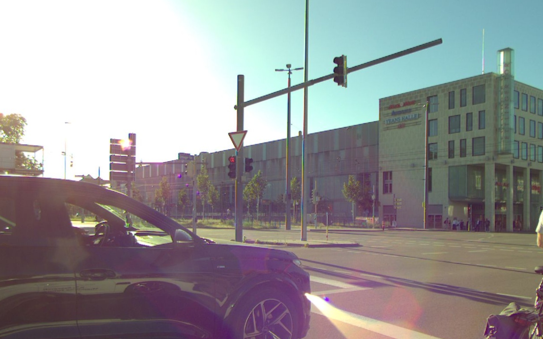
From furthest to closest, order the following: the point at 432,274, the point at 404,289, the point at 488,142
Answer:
the point at 488,142 > the point at 432,274 > the point at 404,289

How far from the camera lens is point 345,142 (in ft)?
270

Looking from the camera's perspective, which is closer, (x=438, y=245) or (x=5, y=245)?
(x=5, y=245)

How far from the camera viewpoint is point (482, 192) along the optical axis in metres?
64.5

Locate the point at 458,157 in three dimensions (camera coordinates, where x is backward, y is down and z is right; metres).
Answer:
(-67.36, -1.44, 26.70)

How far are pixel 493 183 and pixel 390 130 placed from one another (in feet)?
56.0

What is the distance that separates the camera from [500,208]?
3066 inches

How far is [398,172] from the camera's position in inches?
2914

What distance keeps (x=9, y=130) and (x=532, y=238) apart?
243ft

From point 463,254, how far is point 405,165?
197 ft

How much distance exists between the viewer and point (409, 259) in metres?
13.1

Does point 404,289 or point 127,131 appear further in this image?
point 127,131

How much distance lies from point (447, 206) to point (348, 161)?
19.3 m

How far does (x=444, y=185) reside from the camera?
68432mm

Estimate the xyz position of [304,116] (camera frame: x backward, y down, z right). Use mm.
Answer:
(-20378, -2278, 1428)

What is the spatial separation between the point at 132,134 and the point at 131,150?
3.82 ft

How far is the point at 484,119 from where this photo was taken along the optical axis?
214 ft

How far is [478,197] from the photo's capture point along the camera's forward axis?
7171 centimetres

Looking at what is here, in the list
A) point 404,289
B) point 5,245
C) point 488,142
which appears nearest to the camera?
point 5,245

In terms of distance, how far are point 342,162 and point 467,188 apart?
72.7ft

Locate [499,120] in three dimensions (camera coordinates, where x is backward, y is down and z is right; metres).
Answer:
(-64.51, -6.16, 30.72)

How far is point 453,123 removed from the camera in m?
68.6

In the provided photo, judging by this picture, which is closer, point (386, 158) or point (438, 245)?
point (438, 245)
